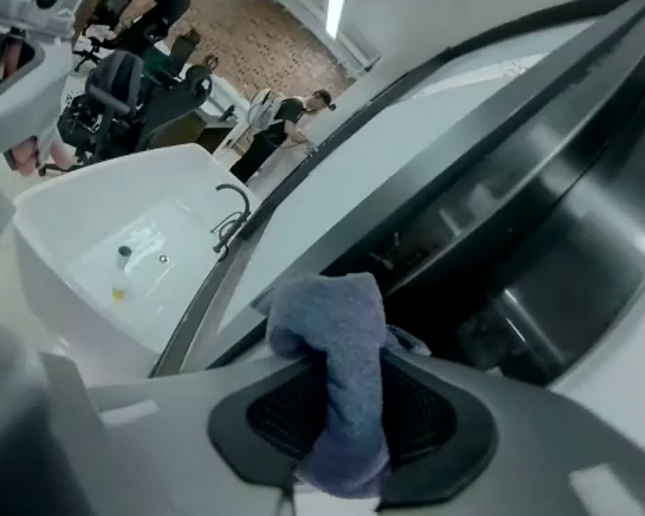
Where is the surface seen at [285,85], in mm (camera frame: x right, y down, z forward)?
(-735, -2901, 2931)

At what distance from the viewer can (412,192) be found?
0.136m

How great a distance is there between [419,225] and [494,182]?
0.189 ft

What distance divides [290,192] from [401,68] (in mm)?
2056

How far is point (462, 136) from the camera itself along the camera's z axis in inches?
5.09

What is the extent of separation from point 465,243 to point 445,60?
6.627 ft

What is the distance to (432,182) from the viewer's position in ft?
0.418

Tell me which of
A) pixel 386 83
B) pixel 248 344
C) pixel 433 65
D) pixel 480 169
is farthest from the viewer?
pixel 386 83

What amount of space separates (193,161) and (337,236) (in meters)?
1.758

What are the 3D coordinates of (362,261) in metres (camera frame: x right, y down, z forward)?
(0.030, 0.003, 0.154)

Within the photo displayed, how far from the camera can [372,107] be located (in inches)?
52.95

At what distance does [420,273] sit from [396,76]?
9.515 feet

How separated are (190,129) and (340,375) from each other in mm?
2011

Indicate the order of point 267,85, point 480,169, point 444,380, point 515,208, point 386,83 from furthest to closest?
point 267,85, point 386,83, point 480,169, point 515,208, point 444,380

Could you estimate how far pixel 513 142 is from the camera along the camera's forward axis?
3.85 inches

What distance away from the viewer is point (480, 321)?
95 mm

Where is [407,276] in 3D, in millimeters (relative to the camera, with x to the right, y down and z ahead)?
(48, 11, 112)

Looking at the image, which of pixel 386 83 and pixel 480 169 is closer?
pixel 480 169

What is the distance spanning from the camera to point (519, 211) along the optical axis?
8.7 cm

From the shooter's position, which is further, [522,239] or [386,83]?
[386,83]

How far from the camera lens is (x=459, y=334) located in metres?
0.101

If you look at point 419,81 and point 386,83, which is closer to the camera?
point 419,81

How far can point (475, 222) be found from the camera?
0.096 metres
